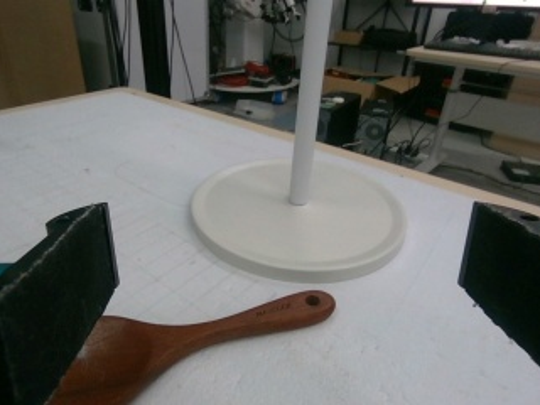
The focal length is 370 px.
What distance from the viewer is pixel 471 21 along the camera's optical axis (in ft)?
6.53

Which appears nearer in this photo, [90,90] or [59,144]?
[59,144]

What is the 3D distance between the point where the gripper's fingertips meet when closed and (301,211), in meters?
0.23

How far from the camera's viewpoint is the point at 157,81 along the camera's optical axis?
150.0 centimetres

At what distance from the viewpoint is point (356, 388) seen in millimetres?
208

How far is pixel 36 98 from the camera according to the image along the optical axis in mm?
1757

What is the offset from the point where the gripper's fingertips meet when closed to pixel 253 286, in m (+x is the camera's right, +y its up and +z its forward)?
(-0.014, -0.054, 0.163)

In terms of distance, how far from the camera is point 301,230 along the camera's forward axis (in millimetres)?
317

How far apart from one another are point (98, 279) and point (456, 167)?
7.259ft

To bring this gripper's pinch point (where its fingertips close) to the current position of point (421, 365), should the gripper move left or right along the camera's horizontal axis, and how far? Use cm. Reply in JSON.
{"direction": "right", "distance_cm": 8.7}

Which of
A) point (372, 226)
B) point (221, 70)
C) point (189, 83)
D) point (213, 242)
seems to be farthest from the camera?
point (221, 70)

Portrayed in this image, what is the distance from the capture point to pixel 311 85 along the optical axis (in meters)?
0.31

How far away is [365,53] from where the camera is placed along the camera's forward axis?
3.08m

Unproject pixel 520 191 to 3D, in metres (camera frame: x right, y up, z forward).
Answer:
(1.191, 0.052, 1.814)

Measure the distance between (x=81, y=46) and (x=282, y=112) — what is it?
4.620ft

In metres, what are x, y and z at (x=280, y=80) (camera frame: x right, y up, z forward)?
(0.085, 1.002, 3.009)

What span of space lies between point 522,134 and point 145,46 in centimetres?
174.5

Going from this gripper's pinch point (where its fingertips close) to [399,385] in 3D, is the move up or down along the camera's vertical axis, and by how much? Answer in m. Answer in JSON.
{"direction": "down", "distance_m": 0.095}

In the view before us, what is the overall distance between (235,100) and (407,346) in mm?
2978

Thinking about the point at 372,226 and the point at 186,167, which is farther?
the point at 186,167

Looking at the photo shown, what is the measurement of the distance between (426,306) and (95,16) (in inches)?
92.18

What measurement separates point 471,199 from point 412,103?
262.1 centimetres

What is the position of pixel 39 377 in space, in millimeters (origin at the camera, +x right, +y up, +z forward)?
(-39, -30, 60)

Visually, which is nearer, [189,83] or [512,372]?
[512,372]

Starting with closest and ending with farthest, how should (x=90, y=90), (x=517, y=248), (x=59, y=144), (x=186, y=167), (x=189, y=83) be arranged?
(x=517, y=248) < (x=186, y=167) < (x=59, y=144) < (x=90, y=90) < (x=189, y=83)

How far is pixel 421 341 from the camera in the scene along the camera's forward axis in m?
0.24

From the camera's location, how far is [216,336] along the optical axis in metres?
0.22
